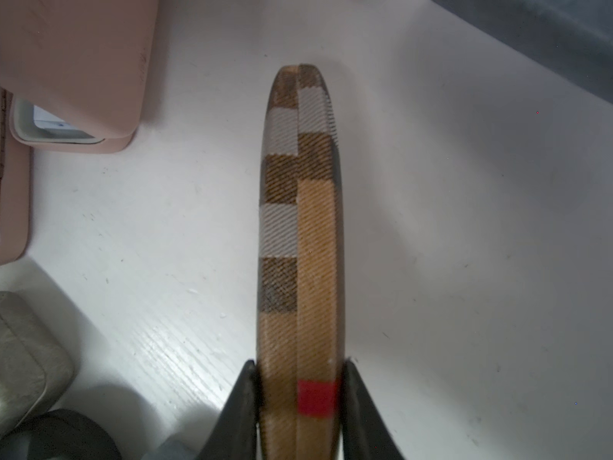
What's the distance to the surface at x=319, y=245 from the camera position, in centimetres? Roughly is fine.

Depth: 8 centimetres.

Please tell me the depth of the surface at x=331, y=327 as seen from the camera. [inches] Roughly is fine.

It's 3 inches away.

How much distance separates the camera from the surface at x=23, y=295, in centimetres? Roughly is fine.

Approximately 14 centimetres.

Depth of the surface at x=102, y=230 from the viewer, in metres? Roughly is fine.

Around 0.15 metres.

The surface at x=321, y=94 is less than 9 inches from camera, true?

yes

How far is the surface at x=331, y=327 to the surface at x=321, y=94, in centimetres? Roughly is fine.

They're about 8 centimetres apart.

